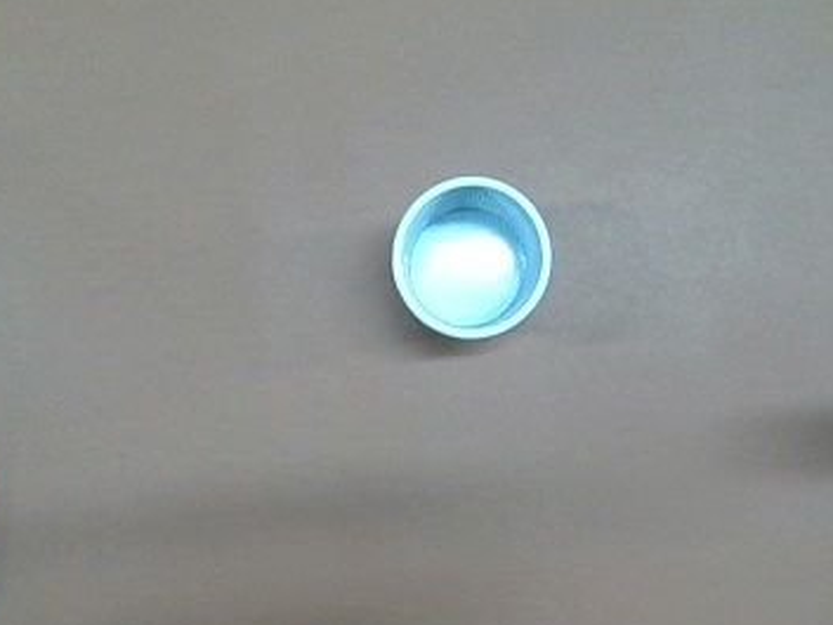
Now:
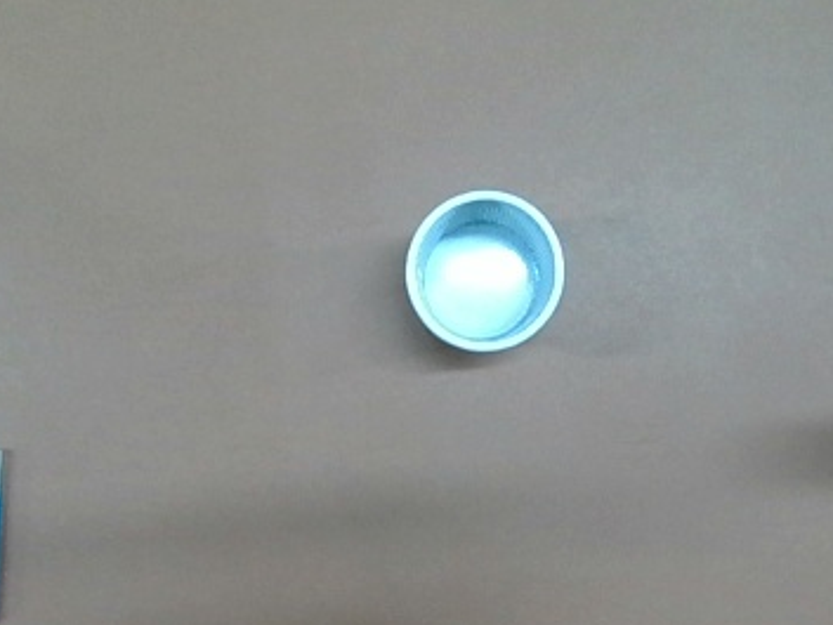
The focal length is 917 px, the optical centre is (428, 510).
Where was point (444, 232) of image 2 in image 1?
[431, 219]
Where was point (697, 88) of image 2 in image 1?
[684, 75]
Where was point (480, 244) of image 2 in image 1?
[466, 231]
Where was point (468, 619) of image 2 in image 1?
[455, 607]
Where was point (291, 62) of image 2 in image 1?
[276, 46]
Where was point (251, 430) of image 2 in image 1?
[236, 418]
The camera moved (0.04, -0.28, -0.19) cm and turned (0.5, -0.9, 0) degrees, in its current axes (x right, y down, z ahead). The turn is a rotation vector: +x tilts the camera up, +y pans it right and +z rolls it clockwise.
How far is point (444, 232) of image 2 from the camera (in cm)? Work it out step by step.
Same point in image 1: (431, 219)
Lens distortion: small
Corrected for the turn = (431, 219) rotated by (-0.5, 0.9, 0) degrees = (445, 228)
Parallax in y = 228 - 232 = -4 px, too small to triangulate
Estimated depth ≈ 57.8 cm
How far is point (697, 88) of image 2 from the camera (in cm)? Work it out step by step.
Same point in image 1: (684, 75)
Lens distortion: small
Corrected for the turn = (684, 75) rotated by (-0.5, 0.9, 0) degrees = (699, 83)
Parallax in y = 83 - 88 = -5 px, too small to triangulate
Estimated depth ≈ 58.7 cm
